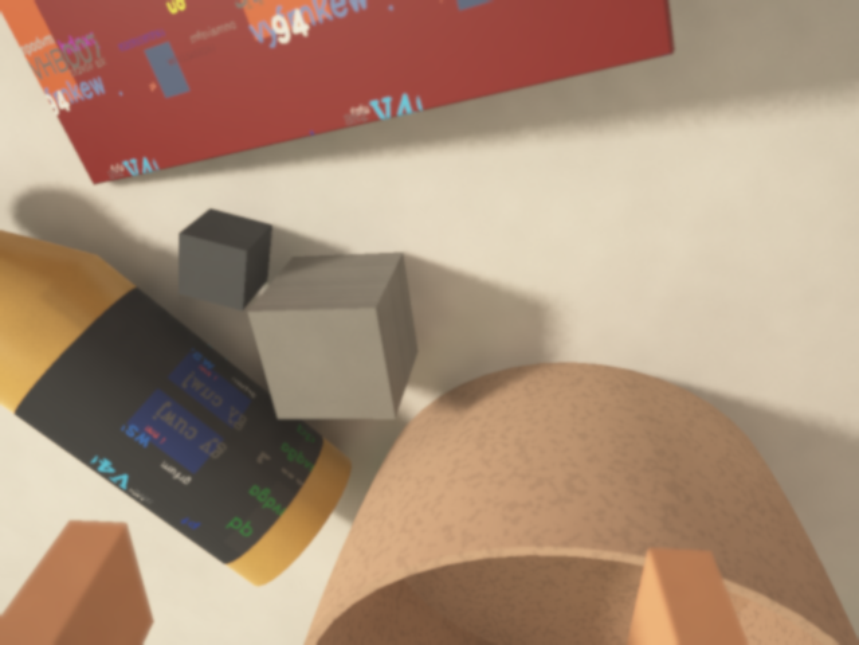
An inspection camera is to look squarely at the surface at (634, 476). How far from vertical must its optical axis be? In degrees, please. 87°
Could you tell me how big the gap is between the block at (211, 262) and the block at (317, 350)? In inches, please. 0.3 inches
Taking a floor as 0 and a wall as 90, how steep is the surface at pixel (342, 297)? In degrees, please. 90°
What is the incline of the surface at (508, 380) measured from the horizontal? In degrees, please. 83°
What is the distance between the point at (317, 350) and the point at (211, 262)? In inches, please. 1.9 inches
